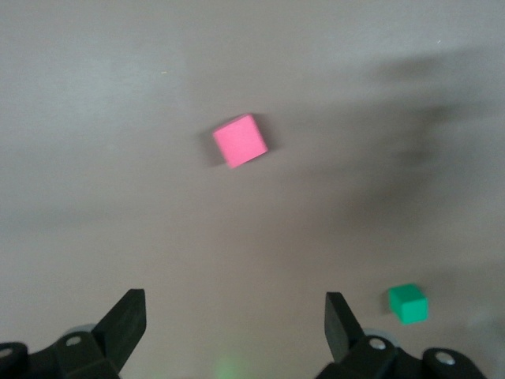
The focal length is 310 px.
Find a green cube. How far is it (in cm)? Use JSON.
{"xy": [408, 302], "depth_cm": 57.2}
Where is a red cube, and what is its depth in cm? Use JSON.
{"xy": [240, 140], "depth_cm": 44.6}
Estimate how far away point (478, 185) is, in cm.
55.8
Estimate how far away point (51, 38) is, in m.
0.441
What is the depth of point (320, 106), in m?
0.496
